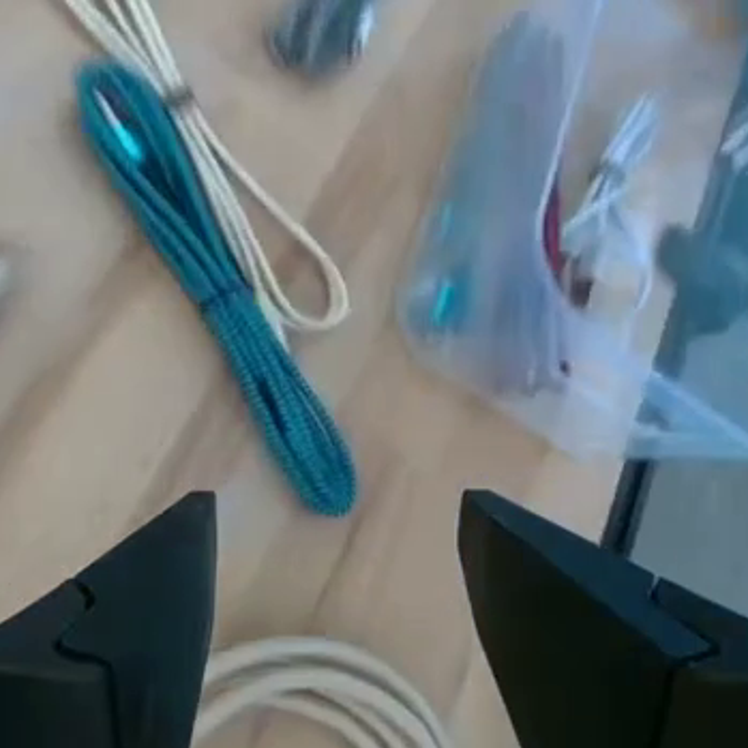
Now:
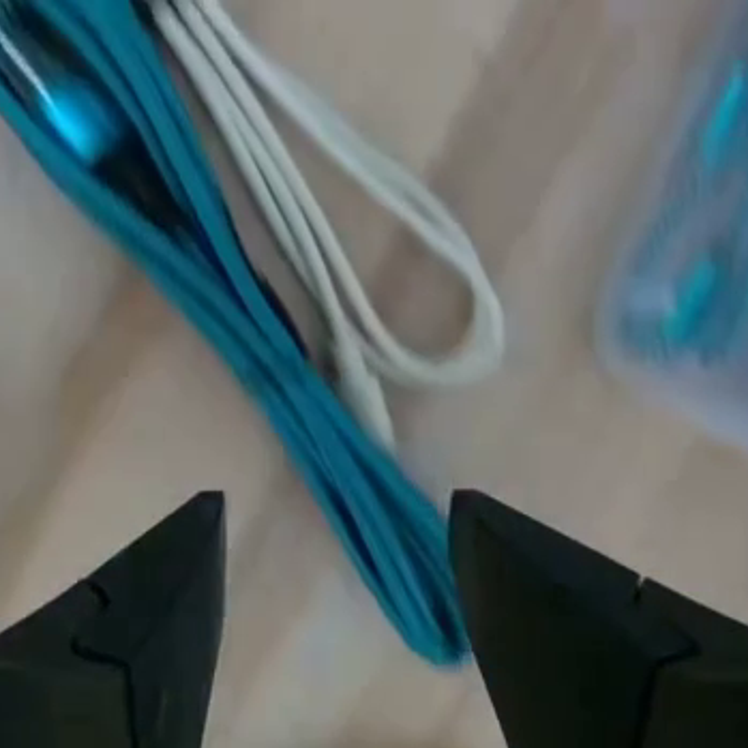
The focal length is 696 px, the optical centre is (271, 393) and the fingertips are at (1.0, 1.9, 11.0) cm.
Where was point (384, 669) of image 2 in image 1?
[285, 528]
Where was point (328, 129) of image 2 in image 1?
[253, 184]
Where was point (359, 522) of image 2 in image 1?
[278, 403]
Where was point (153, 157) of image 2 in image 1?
[165, 172]
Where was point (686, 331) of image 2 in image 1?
[444, 313]
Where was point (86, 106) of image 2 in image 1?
[135, 138]
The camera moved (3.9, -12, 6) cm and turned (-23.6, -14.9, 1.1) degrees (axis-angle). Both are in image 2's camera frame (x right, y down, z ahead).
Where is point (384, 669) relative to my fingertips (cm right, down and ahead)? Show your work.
Match in image 1: (285, 528)
Lens distortion: small
Corrected for the turn = (285, 528) rotated by (23.6, 14.9, -1.1) degrees = (475, 233)
Parallax in y = 233 − 669 = -436 px
Pixels from centre = 233 − 393 = -160 px
Depth = (focal length × move down − pixels from centre × move ahead) ÷ parallax = (696 × (-12) − (-160) × 6) ÷ (-436) = (-8352 − (-960)) ÷ (-436) = -7392 ÷ (-436) = 17.0 cm
Right of the camera = (x − centre x) × depth ÷ focal length = (384 − 271) × 17.0 ÷ 696 = 2.8 cm
Down from the camera = (y − centre y) × depth ÷ focal length = (669 − 393) × 17.0 ÷ 696 = 6.7 cm
From the fingertips = (right, down, depth) − fingertips = (2.8, 6.7, 17.0) − (1.0, 1.9, 11.0) = (1.8, 4.8, 6.0) cm
Would closing now pinch that exact spot? no
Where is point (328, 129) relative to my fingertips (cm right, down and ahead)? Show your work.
Match in image 1: (253, 184)
Lens distortion: small
Corrected for the turn = (253, 184) rotated by (23.6, 14.9, -1.1) degrees = (451, -215)
Parallax in y = -215 − 129 = -344 px
Pixels from centre = -215 − 393 = -608 px
Depth = (focal length × move down − pixels from centre × move ahead) ÷ parallax = (696 × (-12) − (-608) × 6) ÷ (-344) = (-8352 − (-3648)) ÷ (-344) = -4704 ÷ (-344) = 13.7 cm
Right of the camera = (x − centre x) × depth ÷ focal length = (328 − 271) × 13.7 ÷ 696 = 1.1 cm
Down from the camera = (y − centre y) × depth ÷ focal length = (129 − 393) × 13.7 ÷ 696 = -5.2 cm
From the fingertips = (right, down, depth) − fingertips = (1.1, -5.2, 13.7) − (1.0, 1.9, 11.0) = (0.1, -7.1, 2.7) cm
Would closing now pinch that exact spot? no
